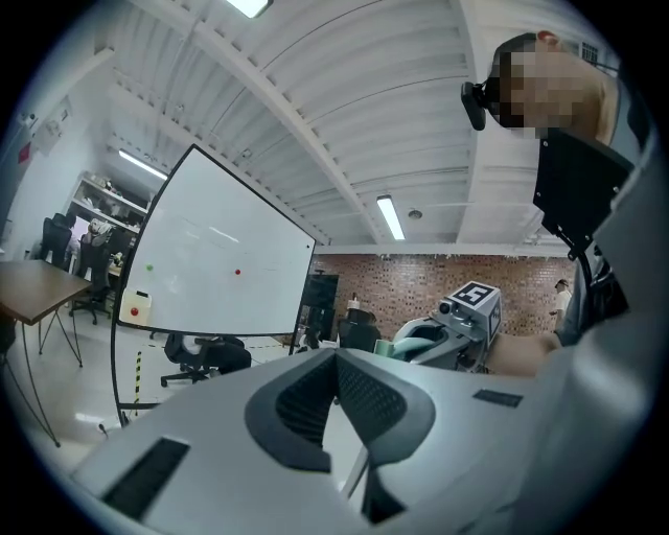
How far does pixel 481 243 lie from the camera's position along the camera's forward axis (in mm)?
3320

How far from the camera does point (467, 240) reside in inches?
142.79

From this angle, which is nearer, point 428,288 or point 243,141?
point 243,141

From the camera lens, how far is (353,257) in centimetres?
486.5

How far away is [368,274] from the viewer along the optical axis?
4.466 m

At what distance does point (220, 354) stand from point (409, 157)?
3.488 m

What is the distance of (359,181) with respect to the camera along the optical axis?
2.789 metres

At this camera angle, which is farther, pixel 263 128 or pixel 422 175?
pixel 422 175

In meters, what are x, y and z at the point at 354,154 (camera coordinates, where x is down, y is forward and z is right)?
(-1.750, 2.205, 0.269)

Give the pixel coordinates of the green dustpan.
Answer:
[410,340]

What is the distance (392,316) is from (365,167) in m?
3.419

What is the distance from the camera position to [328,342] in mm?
3613

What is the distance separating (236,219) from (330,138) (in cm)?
194.3

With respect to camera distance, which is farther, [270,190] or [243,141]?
[270,190]

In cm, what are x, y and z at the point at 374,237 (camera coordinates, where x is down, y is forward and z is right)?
(-73.2, 429.0, 102.4)

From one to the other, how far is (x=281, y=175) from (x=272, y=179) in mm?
312

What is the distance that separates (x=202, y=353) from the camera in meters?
1.055

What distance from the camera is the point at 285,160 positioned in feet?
8.288
